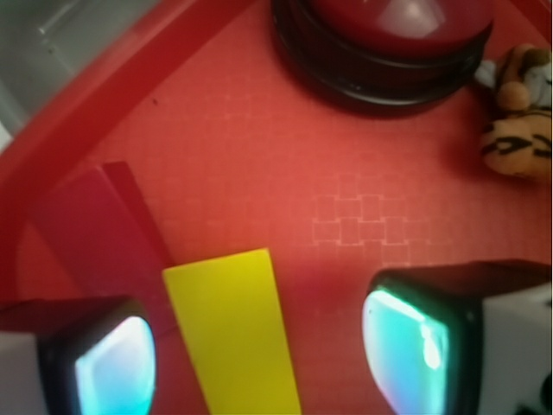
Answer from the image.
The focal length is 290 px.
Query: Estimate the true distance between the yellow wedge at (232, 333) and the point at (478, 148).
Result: Roughly 0.113 m.
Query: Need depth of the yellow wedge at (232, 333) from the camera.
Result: Roughly 0.082 m.
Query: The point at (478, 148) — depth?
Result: Roughly 0.105 m.
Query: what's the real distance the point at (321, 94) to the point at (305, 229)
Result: Roughly 0.052 m.
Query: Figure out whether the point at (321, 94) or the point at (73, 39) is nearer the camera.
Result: The point at (321, 94).
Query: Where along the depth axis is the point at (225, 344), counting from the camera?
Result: Roughly 0.082 m.
